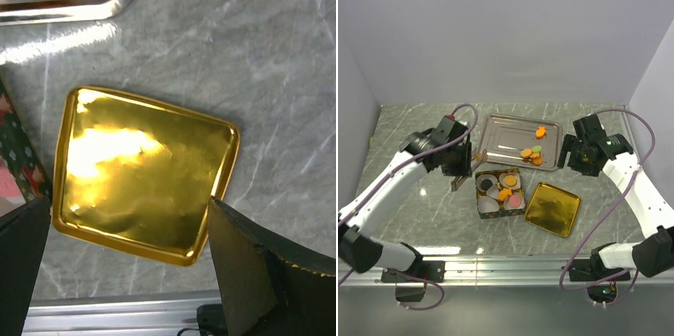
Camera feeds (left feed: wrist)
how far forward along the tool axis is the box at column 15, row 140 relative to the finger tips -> 14.4 centimeters
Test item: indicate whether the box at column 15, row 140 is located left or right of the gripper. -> Left
